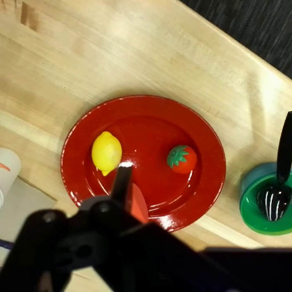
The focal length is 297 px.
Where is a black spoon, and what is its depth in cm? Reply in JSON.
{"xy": [274, 201], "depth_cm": 47.0}
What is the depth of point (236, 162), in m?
0.480
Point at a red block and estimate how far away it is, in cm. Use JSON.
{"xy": [139, 205], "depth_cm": 47.0}
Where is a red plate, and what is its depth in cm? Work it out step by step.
Pixel: (151, 129)
Edge pixels: (66, 137), (224, 180)
Apparent span = sqrt((224 - 66)^2 + (180 - 137)^2) = 164 px
Physical span ≈ 25.1 cm
Distance from the camera = focal length * physical span / apparent span = 297 * 25.1 / 164 = 45.5 cm
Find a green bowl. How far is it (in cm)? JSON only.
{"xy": [261, 227], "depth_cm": 49.7}
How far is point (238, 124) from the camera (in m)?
0.452
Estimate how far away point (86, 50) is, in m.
0.403
